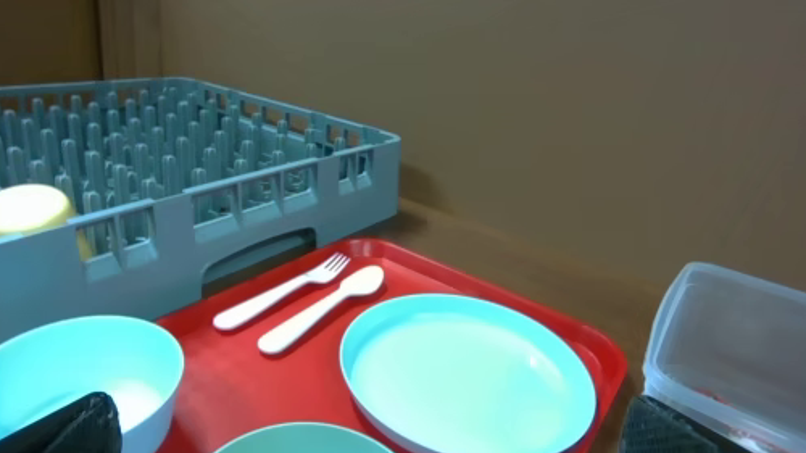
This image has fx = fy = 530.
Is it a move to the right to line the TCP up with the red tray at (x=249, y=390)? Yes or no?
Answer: No.
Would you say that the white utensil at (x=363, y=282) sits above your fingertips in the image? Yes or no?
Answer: Yes.
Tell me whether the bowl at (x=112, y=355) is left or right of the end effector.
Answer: Left.
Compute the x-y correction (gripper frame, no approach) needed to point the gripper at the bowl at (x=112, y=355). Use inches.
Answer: Left 6.8 in; down 5.9 in.
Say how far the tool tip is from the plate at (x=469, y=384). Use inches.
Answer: 12.3 in.
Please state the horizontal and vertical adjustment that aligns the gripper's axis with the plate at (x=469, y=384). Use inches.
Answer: Right 2.8 in; down 7.7 in.
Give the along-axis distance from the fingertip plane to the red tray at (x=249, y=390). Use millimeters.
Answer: 211 mm.
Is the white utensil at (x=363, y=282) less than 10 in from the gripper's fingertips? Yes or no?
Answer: No.
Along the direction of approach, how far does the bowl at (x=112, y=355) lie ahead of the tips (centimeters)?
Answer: 20.5 cm.
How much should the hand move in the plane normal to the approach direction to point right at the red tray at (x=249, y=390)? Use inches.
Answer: Left 3.4 in; down 7.2 in.
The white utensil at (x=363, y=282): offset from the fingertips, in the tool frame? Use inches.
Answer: Left 0.4 in; down 7.2 in; forward 14.1 in.
